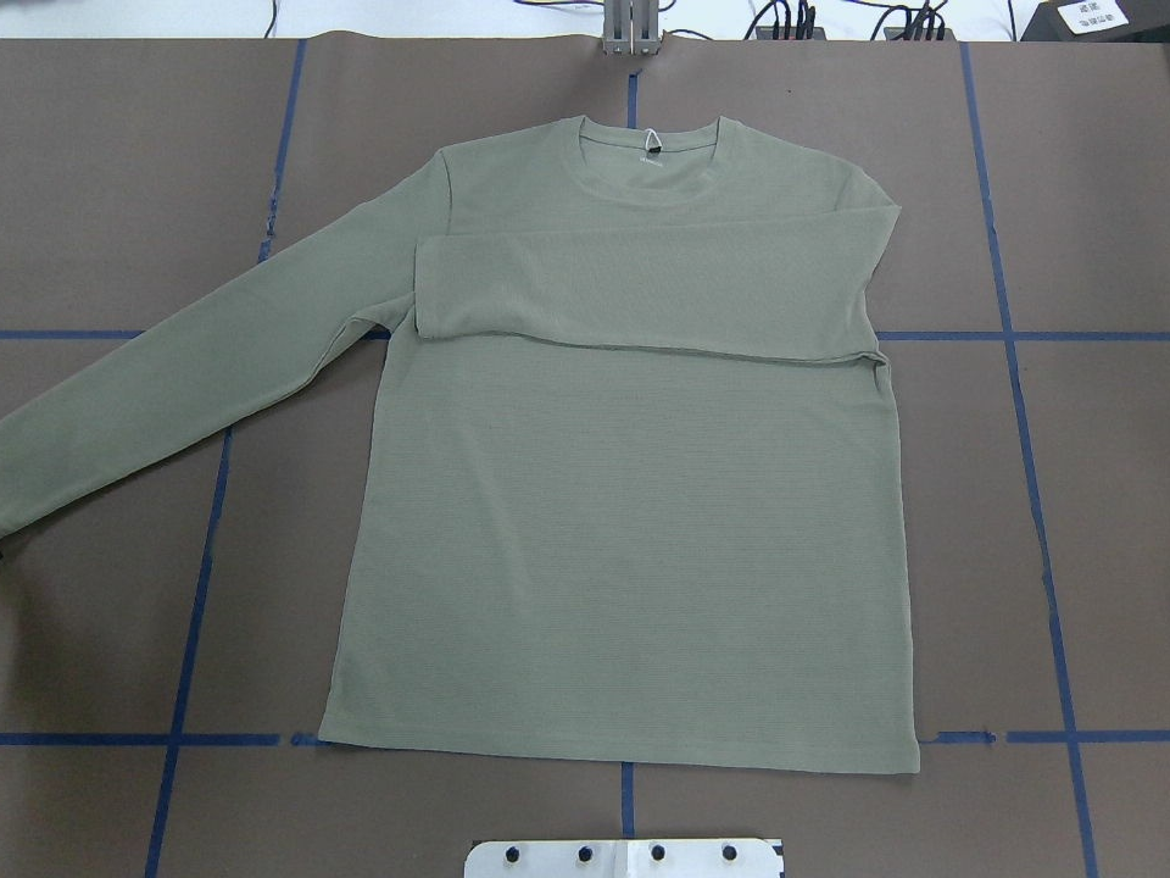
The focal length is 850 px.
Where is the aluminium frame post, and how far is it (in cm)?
(630, 28), 98.9 cm
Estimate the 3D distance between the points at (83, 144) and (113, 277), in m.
0.182
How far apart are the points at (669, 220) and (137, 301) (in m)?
0.576
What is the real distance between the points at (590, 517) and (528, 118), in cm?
48.8
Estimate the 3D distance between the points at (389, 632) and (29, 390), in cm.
45.7
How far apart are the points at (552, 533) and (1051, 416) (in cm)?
51.7
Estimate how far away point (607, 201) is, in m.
0.954
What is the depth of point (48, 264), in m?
0.927
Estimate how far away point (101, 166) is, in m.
0.973
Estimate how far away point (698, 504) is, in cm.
83.4
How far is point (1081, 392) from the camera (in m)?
0.886
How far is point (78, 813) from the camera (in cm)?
73.3
